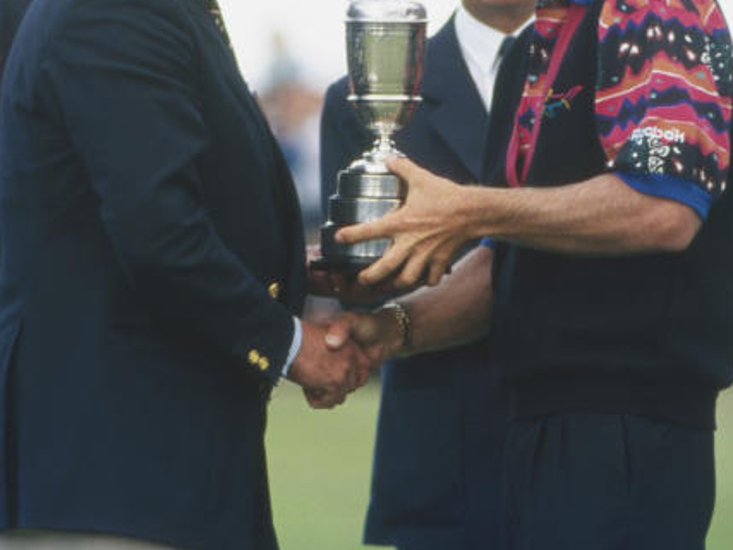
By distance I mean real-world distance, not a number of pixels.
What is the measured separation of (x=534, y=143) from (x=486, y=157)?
39.4 inches

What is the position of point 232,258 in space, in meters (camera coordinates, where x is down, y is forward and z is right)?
(-0.03, 8.07, -0.23)

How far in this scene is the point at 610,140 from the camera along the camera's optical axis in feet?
25.7

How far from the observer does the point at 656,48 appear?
773 cm

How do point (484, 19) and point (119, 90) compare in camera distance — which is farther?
point (484, 19)

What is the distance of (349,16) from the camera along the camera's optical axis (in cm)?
907

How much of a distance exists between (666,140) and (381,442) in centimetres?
269

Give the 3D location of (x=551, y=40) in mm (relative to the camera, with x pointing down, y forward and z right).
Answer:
(-405, 8193, 320)

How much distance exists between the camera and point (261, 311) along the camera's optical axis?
322 inches

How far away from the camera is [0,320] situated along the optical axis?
8.40 metres

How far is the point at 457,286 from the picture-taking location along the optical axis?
938 cm

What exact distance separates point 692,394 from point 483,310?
134 cm

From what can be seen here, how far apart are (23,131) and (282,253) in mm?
614

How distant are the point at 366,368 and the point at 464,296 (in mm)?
369

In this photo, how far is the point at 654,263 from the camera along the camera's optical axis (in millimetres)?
8063

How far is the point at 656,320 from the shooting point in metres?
8.01

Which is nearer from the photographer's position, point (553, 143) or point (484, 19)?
point (553, 143)

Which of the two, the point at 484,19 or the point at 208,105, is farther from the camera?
the point at 484,19

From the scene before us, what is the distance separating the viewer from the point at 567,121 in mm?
8078

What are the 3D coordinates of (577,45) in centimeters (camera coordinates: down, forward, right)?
(-39, 800, 36)

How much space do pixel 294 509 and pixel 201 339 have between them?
14777 mm
